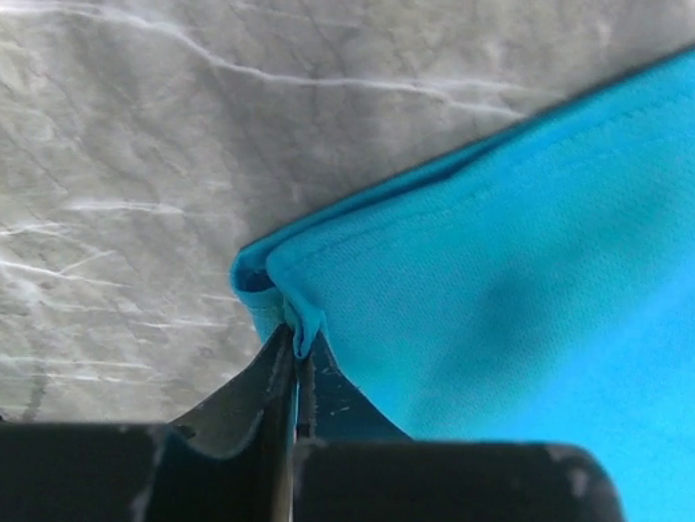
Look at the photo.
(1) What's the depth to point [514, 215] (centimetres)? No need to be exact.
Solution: 13 centimeters
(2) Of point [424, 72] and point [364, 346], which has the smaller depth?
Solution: point [424, 72]
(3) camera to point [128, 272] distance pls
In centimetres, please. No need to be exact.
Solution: 14 centimeters
